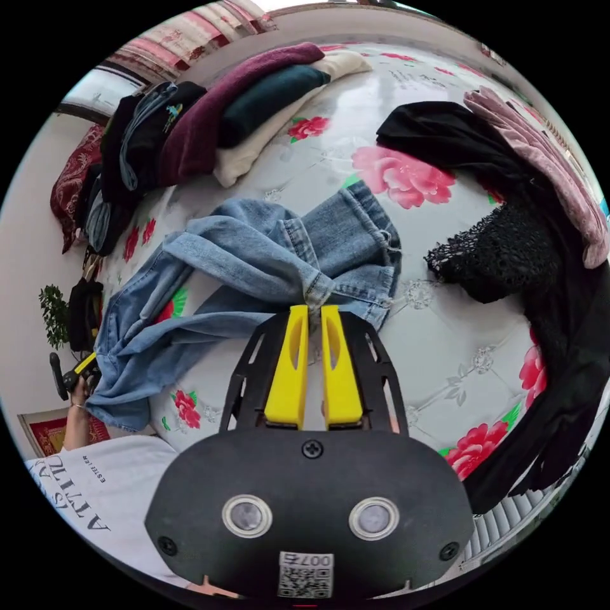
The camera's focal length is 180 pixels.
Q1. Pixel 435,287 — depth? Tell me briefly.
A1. About 19.1 centimeters from the camera.

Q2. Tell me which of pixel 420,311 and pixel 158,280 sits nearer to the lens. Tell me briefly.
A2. Pixel 420,311, it seems.

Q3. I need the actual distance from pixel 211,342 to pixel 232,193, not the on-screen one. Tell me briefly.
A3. Close to 28.9 centimeters.

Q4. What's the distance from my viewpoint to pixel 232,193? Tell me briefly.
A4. Roughly 29.1 centimeters.

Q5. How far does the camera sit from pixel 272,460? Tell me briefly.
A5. Roughly 4.2 centimeters.

